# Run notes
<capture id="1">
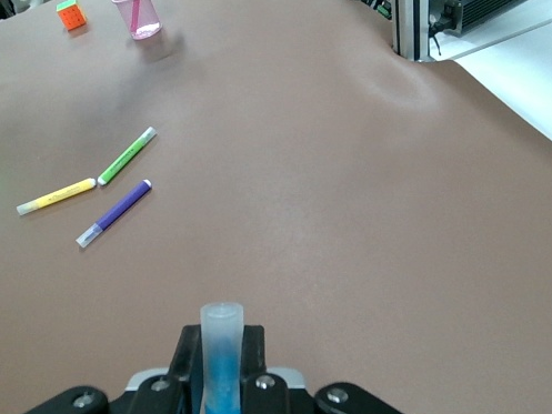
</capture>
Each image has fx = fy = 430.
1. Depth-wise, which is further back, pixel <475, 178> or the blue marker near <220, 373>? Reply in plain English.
Looking at pixel <475, 178> and the blue marker near <220, 373>, the one further back is pixel <475, 178>.
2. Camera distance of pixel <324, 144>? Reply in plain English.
Looking through the camera, pixel <324, 144> is about 23.9 in away.
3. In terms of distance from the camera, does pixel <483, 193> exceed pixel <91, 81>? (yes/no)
no
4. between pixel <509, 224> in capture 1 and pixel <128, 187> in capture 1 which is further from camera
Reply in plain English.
Comparing pixel <128, 187> in capture 1 and pixel <509, 224> in capture 1, the more distant object is pixel <128, 187> in capture 1.
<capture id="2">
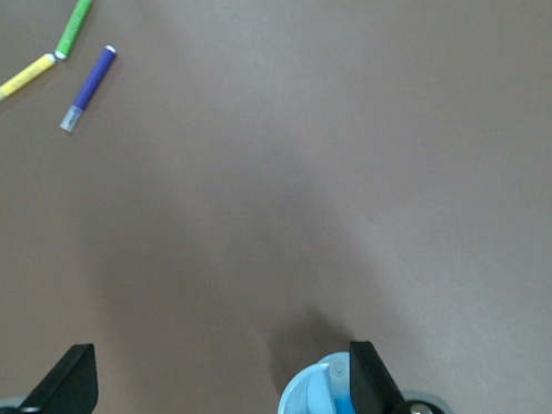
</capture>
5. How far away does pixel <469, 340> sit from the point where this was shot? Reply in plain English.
From the viewpoint of this photo, pixel <469, 340> is 15.6 in away.
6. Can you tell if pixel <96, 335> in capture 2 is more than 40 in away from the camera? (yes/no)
no
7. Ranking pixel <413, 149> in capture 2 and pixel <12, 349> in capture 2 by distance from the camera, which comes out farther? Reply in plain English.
Of the pair pixel <413, 149> in capture 2 and pixel <12, 349> in capture 2, the one farther out is pixel <12, 349> in capture 2.
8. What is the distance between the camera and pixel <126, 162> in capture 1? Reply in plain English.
Pixel <126, 162> in capture 1 lies at roughly 26.9 in from the camera.
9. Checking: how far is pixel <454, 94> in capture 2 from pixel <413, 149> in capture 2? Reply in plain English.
From pixel <454, 94> in capture 2 to pixel <413, 149> in capture 2 it is 2.8 in.
